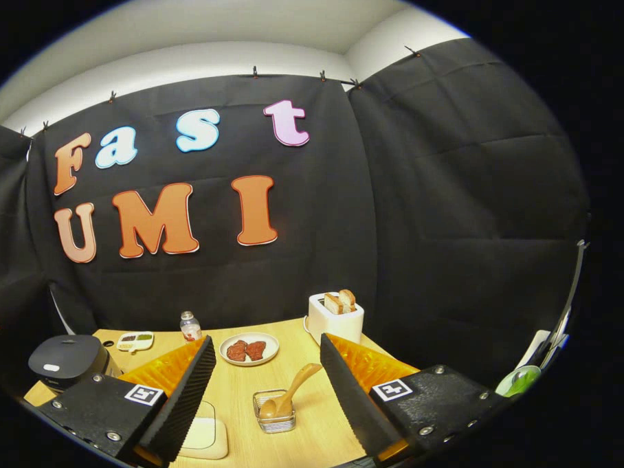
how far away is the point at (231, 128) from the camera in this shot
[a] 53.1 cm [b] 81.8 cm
[b] 81.8 cm
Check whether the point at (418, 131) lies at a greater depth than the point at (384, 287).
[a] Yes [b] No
[b] No
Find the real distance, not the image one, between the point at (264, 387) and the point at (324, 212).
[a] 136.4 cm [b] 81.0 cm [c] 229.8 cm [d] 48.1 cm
[b] 81.0 cm
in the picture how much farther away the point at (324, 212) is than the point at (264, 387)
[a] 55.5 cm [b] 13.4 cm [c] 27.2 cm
[a] 55.5 cm
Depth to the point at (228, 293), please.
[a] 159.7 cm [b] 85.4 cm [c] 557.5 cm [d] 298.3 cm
[b] 85.4 cm
